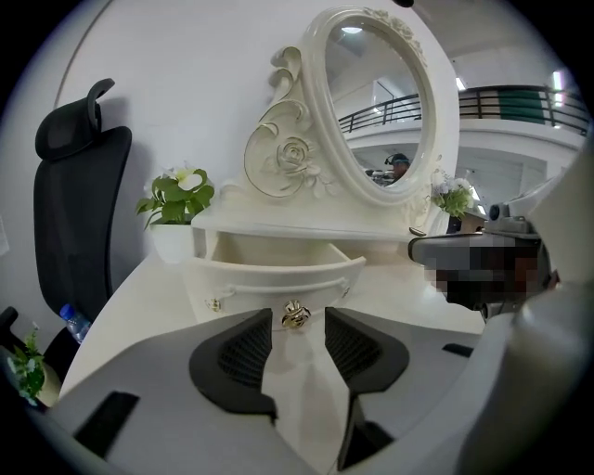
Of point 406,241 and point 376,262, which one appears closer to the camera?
point 406,241

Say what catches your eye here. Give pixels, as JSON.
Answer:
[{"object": "black office chair", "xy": [79, 195]}, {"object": "oval mirror", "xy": [376, 101]}, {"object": "gold knob", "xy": [297, 315]}]

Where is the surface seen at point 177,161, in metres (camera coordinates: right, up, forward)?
(-0.282, 0.180, 0.253)

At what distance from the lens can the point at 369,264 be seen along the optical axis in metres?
0.314

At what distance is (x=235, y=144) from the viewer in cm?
23.3

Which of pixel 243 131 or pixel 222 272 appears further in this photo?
pixel 243 131

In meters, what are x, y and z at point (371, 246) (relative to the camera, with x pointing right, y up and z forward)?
(0.222, -0.028, 0.379)

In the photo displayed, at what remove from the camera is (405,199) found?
0.362 meters

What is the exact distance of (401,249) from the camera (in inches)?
16.30

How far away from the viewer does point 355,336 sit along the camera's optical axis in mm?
63

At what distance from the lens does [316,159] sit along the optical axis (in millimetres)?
258

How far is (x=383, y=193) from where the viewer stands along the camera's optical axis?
0.325 m

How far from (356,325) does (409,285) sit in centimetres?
31.8

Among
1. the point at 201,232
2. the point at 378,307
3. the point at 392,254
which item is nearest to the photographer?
the point at 201,232

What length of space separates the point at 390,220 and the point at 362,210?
13.0cm

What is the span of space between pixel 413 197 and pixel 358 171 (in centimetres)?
27.2

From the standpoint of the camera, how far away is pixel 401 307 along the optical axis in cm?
20.7

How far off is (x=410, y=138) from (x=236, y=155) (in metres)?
3.702
